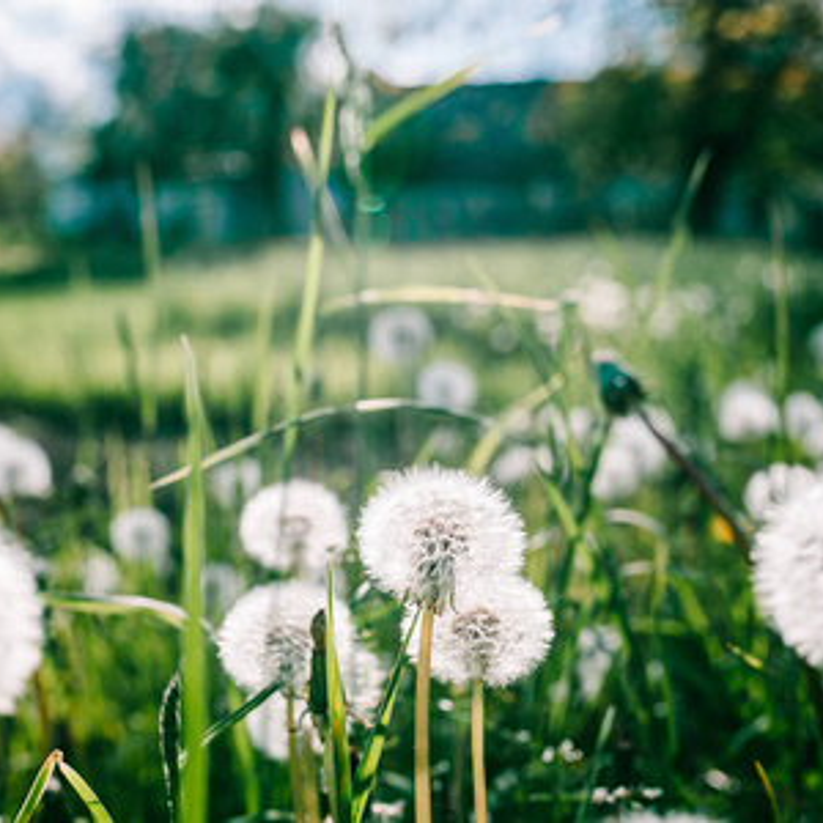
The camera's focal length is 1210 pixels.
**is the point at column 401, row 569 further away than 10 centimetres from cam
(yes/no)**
yes

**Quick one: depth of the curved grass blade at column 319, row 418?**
38.2 centimetres

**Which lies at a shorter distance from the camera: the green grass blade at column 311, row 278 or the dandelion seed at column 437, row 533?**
the dandelion seed

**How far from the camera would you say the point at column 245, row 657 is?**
33.0 centimetres

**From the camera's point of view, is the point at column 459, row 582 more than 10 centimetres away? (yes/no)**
yes

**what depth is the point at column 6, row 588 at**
26.9 centimetres

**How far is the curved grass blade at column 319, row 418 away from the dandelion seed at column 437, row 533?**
8.5 centimetres

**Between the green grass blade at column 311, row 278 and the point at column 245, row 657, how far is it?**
12.7 centimetres

